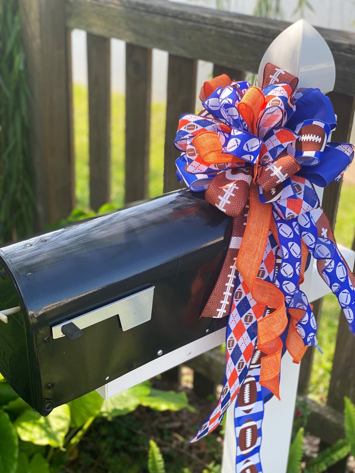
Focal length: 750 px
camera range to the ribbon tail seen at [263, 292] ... 123 cm
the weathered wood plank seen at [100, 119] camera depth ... 268 cm
